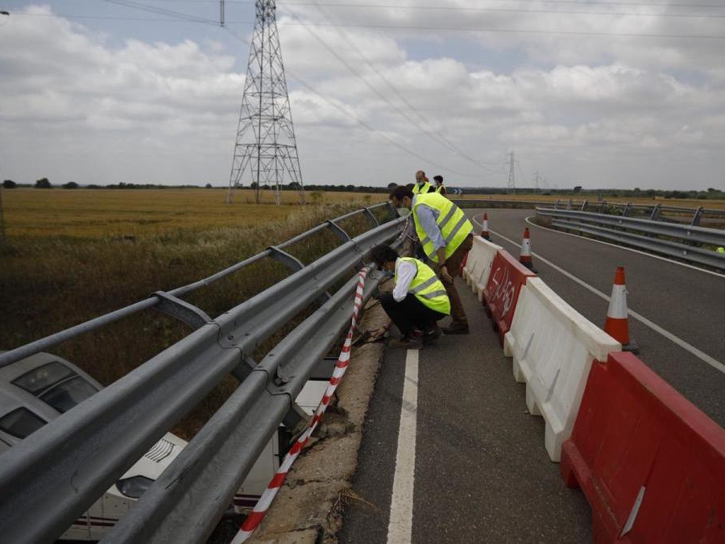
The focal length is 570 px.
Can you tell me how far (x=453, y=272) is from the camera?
24.5 feet

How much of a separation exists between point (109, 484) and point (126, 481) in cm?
615

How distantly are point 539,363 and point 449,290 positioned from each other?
8.87 ft

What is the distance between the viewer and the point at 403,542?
299cm

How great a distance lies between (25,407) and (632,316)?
27.5 feet

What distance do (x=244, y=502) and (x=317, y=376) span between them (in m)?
1.84

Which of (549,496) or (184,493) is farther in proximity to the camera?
(549,496)

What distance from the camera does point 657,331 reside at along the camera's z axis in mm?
6885

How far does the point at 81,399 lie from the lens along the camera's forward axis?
8.81 metres

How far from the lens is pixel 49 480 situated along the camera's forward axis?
6.47ft

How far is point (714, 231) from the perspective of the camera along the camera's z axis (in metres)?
11.7

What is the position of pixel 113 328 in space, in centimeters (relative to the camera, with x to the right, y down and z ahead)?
(-600, 137, 1420)

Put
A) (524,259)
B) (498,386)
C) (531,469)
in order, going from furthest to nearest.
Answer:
(524,259), (498,386), (531,469)

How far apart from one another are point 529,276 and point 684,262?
980cm

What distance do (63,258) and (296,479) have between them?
68.1ft

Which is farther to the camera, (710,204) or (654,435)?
(710,204)

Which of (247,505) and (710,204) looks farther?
(710,204)

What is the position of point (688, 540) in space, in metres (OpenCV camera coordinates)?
(1.22, 1.01, 2.04)

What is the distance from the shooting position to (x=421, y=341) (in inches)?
267

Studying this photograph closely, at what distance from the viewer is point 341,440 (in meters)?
4.33

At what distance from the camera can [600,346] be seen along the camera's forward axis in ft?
10.7

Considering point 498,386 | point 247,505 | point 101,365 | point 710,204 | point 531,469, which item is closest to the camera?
point 531,469

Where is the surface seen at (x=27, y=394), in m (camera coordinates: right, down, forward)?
(-4.57, 1.68, 8.11)
